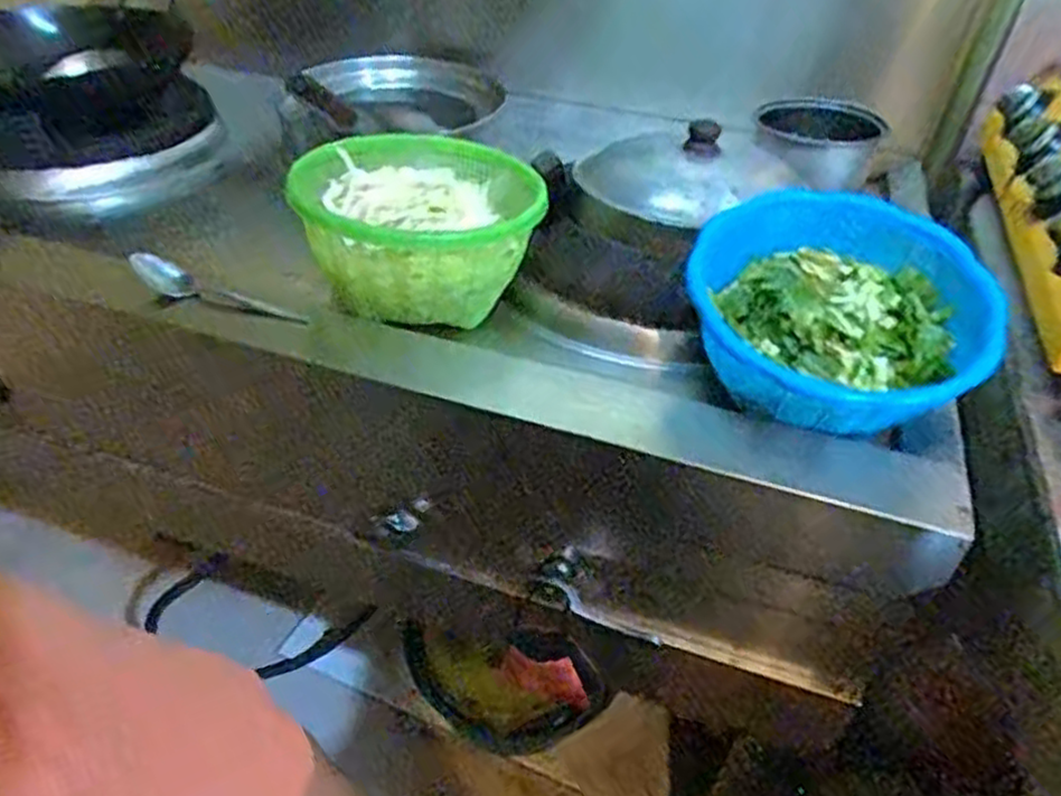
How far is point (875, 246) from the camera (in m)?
0.566
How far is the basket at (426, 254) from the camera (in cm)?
72.4
